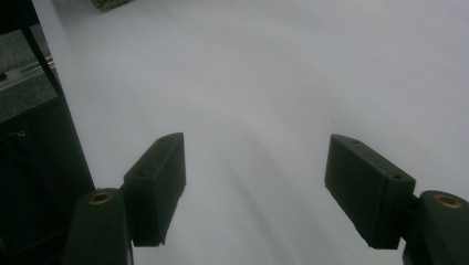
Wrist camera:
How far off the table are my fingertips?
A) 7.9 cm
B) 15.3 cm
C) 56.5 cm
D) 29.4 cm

A) 7.9 cm

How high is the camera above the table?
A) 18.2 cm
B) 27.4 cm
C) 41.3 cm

A) 18.2 cm

